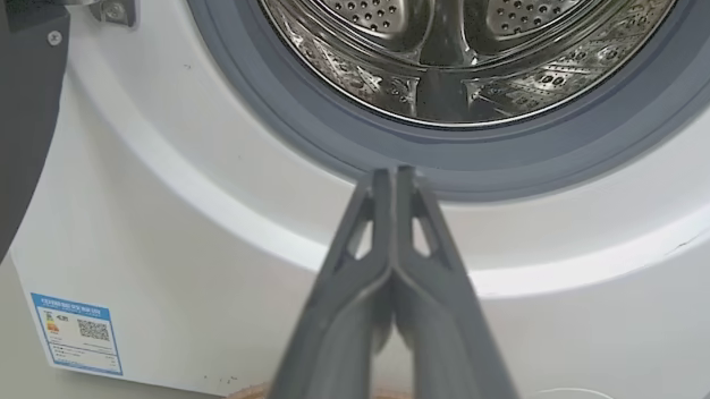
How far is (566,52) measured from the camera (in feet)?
2.146

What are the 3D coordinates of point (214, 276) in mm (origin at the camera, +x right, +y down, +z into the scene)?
(-109, 59, 458)

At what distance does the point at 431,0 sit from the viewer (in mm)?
684

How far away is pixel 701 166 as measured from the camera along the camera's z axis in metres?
0.356

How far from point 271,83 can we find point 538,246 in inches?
9.00

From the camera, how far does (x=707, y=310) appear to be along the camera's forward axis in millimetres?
418

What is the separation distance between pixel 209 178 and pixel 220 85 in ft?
0.257

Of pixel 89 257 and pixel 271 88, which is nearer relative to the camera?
pixel 271 88

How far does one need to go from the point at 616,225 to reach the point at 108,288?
1.328 ft

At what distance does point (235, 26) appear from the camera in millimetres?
341

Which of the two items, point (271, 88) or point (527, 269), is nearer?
point (271, 88)

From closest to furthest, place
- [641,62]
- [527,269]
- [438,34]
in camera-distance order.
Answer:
1. [641,62]
2. [527,269]
3. [438,34]

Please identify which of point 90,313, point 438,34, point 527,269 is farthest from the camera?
point 438,34

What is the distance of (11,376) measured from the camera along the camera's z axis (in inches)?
23.61

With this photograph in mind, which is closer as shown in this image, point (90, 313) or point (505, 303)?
point (505, 303)

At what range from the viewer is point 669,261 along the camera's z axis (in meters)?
0.387

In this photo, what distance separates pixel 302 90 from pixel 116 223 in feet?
0.567

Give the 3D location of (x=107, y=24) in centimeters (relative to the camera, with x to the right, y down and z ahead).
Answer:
(-15.1, -10.7, 34.8)

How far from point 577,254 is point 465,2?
0.392m

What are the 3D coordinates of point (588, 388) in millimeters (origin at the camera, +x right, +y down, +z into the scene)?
(208, 169, 500)

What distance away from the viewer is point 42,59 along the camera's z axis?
29.3cm

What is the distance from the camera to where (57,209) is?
0.432 metres

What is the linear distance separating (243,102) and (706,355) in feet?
1.386
